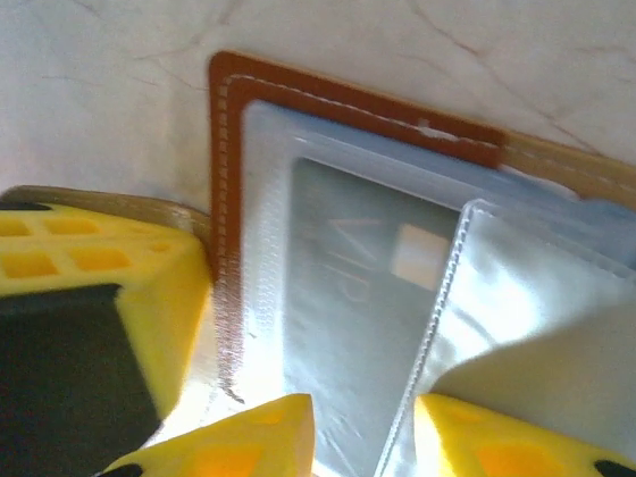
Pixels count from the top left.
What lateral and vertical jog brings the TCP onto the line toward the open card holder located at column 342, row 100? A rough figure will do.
Left: 4mm and up: 61mm

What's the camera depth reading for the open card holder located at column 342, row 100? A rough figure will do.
79mm

